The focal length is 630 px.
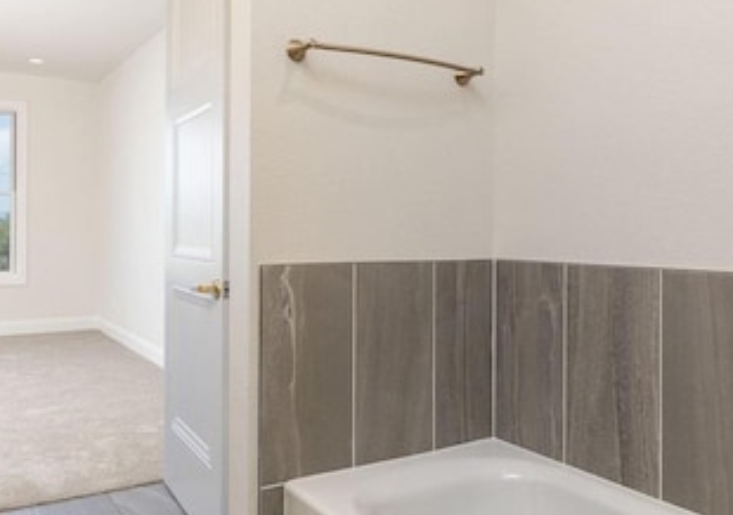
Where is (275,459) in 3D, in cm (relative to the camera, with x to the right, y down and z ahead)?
(-25, 53, 164)

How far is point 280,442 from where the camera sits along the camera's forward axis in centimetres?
165

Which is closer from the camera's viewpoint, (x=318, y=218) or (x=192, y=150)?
(x=318, y=218)

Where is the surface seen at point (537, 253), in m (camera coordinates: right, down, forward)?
(0.50, -0.01, 1.94)

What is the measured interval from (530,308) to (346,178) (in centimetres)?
69

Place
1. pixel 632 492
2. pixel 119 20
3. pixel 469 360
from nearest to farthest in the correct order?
pixel 632 492
pixel 469 360
pixel 119 20

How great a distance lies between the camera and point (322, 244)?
1721mm

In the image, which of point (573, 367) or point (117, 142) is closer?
point (573, 367)

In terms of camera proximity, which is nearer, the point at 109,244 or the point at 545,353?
the point at 545,353

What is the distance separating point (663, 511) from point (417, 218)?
0.97 m

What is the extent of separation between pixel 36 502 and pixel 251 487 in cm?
129

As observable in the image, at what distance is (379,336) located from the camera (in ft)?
5.96

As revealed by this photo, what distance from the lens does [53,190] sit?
6.16 meters

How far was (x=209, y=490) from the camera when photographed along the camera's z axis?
82.6 inches

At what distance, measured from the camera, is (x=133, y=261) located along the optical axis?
5471 millimetres

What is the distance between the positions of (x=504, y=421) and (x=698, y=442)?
1.94 ft

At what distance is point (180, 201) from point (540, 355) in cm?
136

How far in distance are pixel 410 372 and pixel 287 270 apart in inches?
19.5

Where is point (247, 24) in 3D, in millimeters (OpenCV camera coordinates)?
(-315, -601, 1602)

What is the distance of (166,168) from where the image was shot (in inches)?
97.3

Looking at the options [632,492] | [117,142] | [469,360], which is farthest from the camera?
[117,142]

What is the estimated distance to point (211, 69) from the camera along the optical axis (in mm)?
2009

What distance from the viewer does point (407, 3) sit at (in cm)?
187
